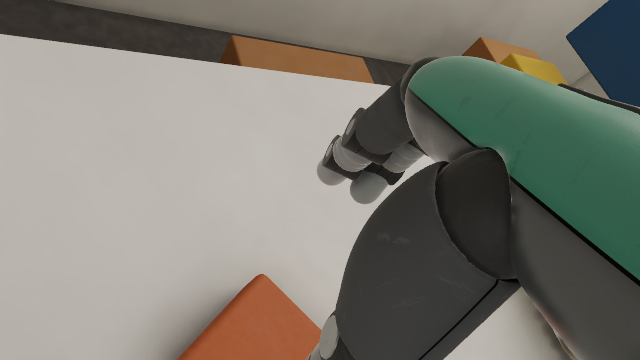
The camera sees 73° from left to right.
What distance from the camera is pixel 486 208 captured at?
89 mm

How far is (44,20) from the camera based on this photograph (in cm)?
132.4

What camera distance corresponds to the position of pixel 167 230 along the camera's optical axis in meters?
0.354

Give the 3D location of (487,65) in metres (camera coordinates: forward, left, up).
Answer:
(0.122, -0.047, 0.032)

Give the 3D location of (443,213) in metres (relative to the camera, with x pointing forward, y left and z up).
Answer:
(0.096, -0.027, -0.007)

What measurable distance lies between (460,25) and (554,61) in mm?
1026

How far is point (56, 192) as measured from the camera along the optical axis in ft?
1.072

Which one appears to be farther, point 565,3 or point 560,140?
point 565,3

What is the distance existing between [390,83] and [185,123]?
180.8 centimetres

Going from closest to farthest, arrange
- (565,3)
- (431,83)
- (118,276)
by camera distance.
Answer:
(431,83), (118,276), (565,3)

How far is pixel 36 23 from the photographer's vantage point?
4.282 ft

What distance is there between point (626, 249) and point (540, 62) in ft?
5.180

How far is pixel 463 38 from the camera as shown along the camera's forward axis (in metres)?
2.244

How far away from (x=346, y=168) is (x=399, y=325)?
0.431 ft

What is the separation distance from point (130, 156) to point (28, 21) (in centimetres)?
125.1

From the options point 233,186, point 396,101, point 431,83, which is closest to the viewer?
point 431,83

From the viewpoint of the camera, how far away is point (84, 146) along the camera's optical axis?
0.356 metres

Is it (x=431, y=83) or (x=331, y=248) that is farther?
(x=331, y=248)

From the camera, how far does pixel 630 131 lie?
0.077 m

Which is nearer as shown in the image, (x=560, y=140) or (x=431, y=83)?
(x=560, y=140)

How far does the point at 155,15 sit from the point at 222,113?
130.6 cm

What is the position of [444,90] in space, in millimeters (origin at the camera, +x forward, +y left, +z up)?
(124, -36, 26)

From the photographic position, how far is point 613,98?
139.9 centimetres
